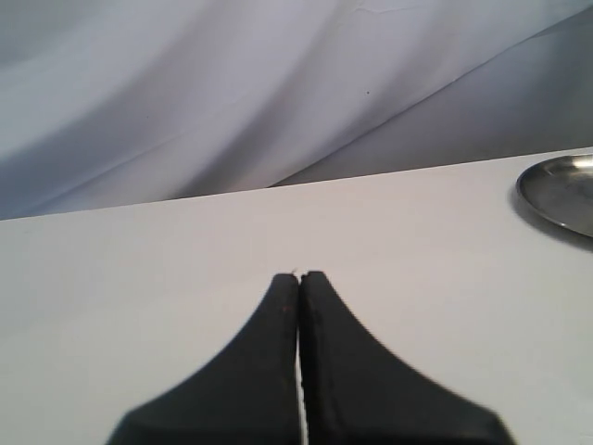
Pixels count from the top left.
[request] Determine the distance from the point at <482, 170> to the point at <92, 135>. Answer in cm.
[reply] Approx. 63.0 cm.
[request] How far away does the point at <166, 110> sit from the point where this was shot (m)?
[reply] Approx. 0.801 m.
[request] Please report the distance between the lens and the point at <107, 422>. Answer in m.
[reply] Approx. 0.333 m.
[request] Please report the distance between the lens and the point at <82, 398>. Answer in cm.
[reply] Approx. 35.5 cm.
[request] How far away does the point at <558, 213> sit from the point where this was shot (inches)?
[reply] Approx. 19.8 in.
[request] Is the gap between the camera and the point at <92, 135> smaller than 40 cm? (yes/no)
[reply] No.
